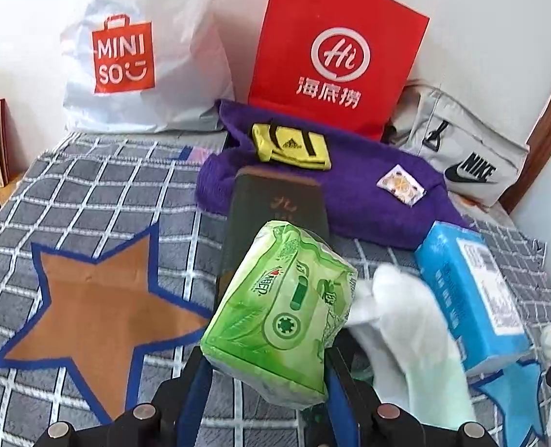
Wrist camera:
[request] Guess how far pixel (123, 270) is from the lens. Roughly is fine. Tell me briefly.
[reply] By my estimate, pixel (123, 270) is 22 cm from the camera.
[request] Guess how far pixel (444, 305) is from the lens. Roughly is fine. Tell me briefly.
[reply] By my estimate, pixel (444, 305) is 26 cm from the camera.
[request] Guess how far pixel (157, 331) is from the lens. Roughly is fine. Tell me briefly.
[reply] By my estimate, pixel (157, 331) is 19 cm from the camera.
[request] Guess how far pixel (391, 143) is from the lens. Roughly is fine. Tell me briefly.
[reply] By my estimate, pixel (391, 143) is 51 cm from the camera.
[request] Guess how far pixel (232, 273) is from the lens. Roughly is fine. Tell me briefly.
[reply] By my estimate, pixel (232, 273) is 18 cm from the camera.
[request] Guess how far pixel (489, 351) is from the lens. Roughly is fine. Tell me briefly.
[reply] By my estimate, pixel (489, 351) is 19 cm from the camera.
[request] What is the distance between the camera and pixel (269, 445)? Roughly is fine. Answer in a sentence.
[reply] The estimated depth of pixel (269, 445) from the camera is 15 cm.
